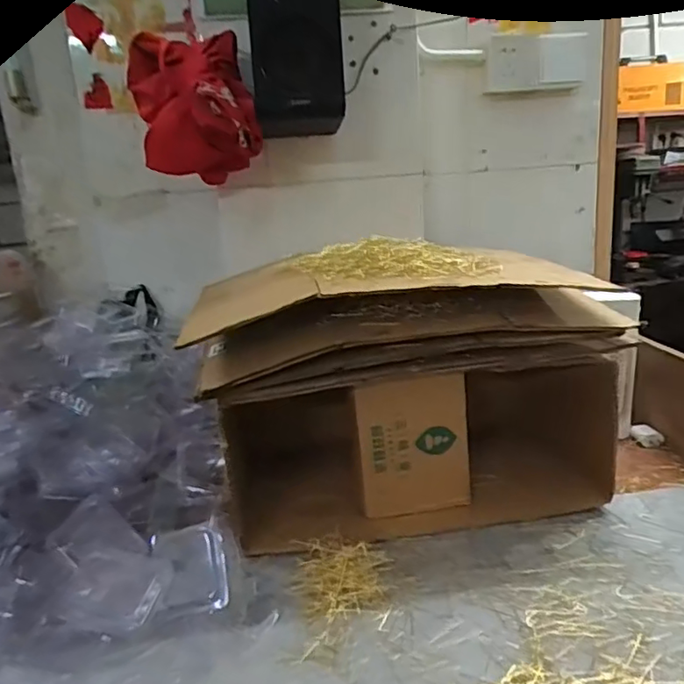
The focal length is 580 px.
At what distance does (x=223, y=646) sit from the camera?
1.918 feet

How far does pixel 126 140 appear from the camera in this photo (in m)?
1.03

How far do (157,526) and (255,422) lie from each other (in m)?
0.20

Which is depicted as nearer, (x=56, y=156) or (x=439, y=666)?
(x=439, y=666)

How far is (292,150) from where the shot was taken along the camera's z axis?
93.7cm

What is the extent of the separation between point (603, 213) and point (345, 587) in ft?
3.00

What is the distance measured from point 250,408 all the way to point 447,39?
2.414ft

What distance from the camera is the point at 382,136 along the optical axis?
0.96 metres

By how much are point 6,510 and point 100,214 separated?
570 mm

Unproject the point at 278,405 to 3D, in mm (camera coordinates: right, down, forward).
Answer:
(-97, 97, 879)

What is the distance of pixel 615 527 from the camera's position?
2.423 feet

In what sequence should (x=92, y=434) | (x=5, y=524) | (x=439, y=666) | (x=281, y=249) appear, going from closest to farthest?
(x=439, y=666), (x=5, y=524), (x=92, y=434), (x=281, y=249)

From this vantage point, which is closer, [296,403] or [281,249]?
[296,403]

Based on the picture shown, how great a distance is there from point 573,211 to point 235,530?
34.91 inches

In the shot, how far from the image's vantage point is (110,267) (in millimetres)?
1058

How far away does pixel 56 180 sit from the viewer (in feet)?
3.28

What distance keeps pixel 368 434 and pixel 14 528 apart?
442mm

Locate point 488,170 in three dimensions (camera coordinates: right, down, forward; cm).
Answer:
(28.5, -33.3, 111.7)

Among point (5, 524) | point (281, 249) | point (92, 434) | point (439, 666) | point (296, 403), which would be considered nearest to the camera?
point (439, 666)

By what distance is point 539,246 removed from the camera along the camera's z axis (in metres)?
1.18

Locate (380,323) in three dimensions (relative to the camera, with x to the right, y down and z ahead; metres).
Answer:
(0.044, -0.022, 0.662)

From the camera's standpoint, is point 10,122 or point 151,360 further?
point 10,122

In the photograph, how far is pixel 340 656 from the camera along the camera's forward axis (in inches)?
22.20
